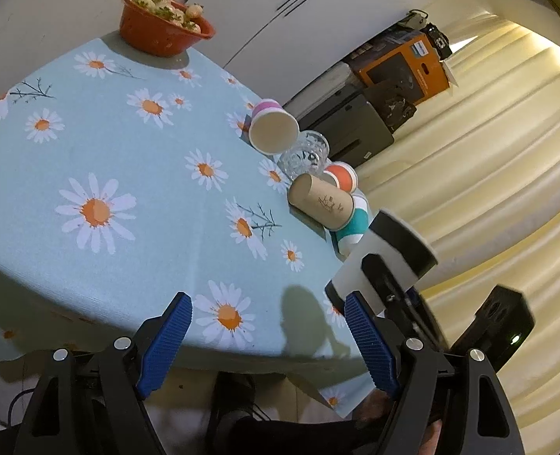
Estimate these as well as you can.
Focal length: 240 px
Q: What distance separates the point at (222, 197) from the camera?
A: 25.1 cm
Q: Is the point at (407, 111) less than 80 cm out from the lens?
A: no
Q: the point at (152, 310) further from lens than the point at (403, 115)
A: no
